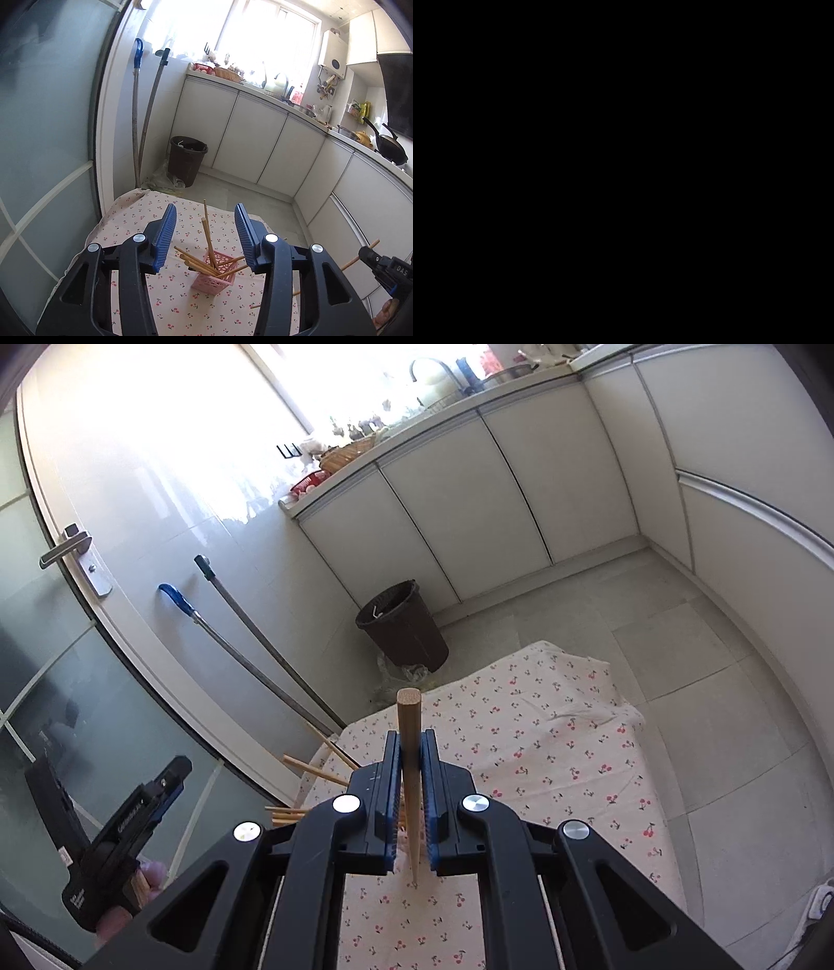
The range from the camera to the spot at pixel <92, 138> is 0.288 metres.
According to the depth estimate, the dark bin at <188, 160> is 0.988 metres from the camera.
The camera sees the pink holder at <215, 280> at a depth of 0.257 metres.
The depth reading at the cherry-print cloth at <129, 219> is 0.434 metres.
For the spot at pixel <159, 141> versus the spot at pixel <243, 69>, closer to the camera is the spot at pixel <159, 141>.
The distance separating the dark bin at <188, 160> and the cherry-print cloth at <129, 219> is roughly 0.606 metres.
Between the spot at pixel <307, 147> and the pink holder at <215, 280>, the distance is 1.210 metres.
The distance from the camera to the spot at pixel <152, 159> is 1.025 metres.
